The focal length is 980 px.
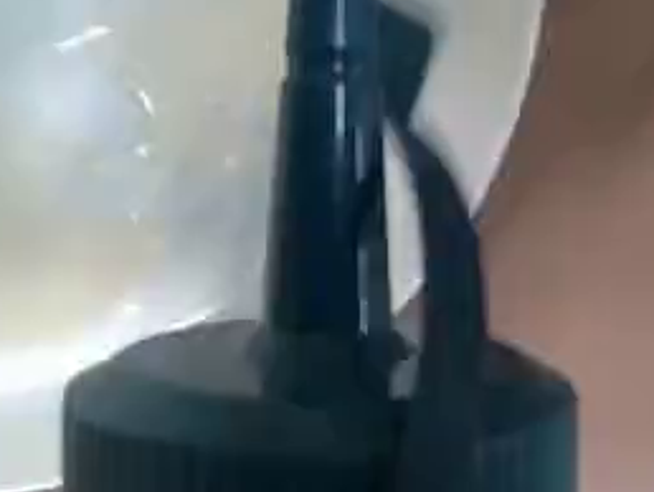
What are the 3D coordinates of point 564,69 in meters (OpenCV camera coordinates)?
(0.043, -0.032, 0.176)

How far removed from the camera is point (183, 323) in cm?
18.9

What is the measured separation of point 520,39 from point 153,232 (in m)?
0.07

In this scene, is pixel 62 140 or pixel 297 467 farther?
pixel 62 140

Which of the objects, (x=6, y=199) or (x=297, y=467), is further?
(x=6, y=199)

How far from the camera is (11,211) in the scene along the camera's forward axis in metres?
0.17

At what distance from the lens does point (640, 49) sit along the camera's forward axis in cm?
17.6

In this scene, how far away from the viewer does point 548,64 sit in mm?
174

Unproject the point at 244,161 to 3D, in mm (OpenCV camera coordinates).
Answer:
(-14, -14, 171)

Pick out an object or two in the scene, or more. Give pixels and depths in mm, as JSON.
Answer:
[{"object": "thin nozzle", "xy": [320, 145], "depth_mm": 95}]

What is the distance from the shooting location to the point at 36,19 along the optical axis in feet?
0.48

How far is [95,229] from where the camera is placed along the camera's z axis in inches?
6.85

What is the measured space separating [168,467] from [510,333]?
0.15 m

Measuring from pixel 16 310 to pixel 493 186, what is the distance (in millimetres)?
92

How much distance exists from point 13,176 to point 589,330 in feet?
0.44

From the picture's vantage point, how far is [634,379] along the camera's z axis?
24.8 centimetres

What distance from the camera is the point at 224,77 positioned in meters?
0.16
